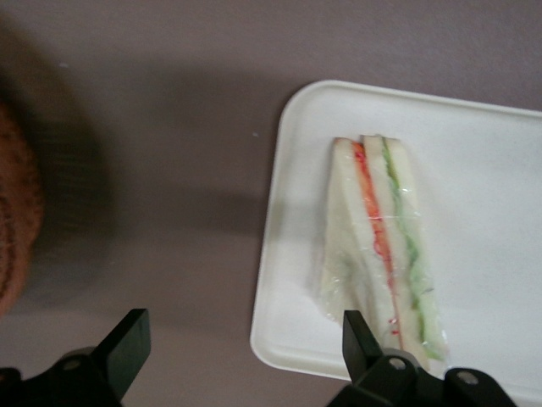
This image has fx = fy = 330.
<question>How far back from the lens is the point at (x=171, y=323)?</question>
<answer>33.0 centimeters</answer>
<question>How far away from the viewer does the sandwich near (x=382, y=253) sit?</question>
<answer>20.7 centimeters</answer>
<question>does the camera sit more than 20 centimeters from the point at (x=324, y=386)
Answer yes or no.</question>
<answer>Yes</answer>
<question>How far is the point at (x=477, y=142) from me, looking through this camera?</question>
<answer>23.6 centimeters</answer>
